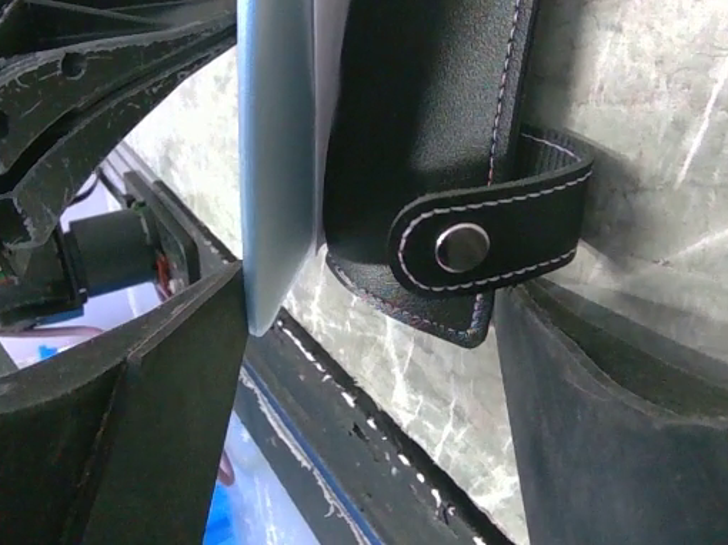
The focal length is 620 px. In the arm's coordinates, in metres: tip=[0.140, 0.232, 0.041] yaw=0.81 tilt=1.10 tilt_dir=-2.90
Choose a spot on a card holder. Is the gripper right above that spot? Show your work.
Card holder: pixel (441, 160)
Where the gripper would land: (469, 248)
Offset right in the picture ≈ 0.009 m (measured parallel to the ground, though from here the point appears left of the landing spot)
Offset up in the picture ≈ 0.029 m
Picture right, in the arm's axes = (cos(yaw), sin(yaw)) = (cos(0.81), sin(0.81)) = (0.689, 0.724)
Picture up, in the arm's axes = (-sin(yaw), cos(yaw)) = (-0.724, 0.689)
Move = offset right * picture right + offset up * picture up = 0.009 * (0.689, 0.724) + 0.029 * (-0.724, 0.689) = (-0.015, 0.026) m
Target = tip + move = (0.140, 0.232) + (-0.015, 0.026) = (0.125, 0.258) m
Length of the move = sqrt((-0.015)^2 + 0.026^2) = 0.030 m
Lined up (within 0.02 m)? 0.030 >= 0.02, so no
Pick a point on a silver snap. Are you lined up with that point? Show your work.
Silver snap: pixel (463, 244)
Where the gripper would land: (469, 248)
Offset right in the picture ≈ 0.040 m
Offset up in the picture ≈ 0.025 m
Picture right, in the arm's axes = (cos(yaw), sin(yaw)) = (cos(0.81), sin(0.81)) = (0.689, 0.724)
Picture up, in the arm's axes = (-sin(yaw), cos(yaw)) = (-0.724, 0.689)
Move = offset right * picture right + offset up * picture up = 0.040 * (0.689, 0.724) + 0.025 * (-0.724, 0.689) = (0.009, 0.046) m
Target = tip + move = (0.140, 0.232) + (0.009, 0.046) = (0.149, 0.278) m
Length of the move = sqrt(0.009^2 + 0.046^2) = 0.047 m
Lined up (within 0.02 m)? 0.047 >= 0.02, so no
